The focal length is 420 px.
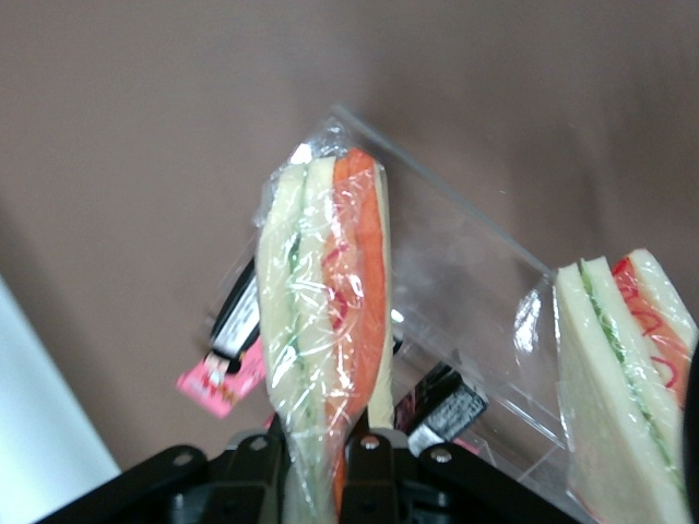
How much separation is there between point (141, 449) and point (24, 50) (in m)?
0.414

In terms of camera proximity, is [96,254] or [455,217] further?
[96,254]

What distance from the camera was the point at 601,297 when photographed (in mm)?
215

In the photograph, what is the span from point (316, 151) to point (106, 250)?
0.228m

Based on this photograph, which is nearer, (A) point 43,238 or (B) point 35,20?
(B) point 35,20

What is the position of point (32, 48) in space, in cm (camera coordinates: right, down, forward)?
(-27.6, -18.4, 35.8)

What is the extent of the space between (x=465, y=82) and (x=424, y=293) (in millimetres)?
185

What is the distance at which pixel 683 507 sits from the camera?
165 millimetres

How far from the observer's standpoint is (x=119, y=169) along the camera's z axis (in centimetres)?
38.3

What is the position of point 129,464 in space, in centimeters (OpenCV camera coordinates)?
(-26.1, 23.5, 48.3)

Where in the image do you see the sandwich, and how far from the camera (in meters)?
[326, 316], 0.137 meters

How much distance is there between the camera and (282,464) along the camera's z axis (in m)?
0.114

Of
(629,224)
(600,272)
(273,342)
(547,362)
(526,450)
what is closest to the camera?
(273,342)

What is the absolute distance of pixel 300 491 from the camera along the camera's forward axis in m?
0.115

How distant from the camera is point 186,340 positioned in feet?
1.407

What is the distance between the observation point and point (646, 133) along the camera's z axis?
34.3 centimetres

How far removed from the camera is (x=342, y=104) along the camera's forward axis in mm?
354

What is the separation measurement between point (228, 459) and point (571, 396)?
194 mm
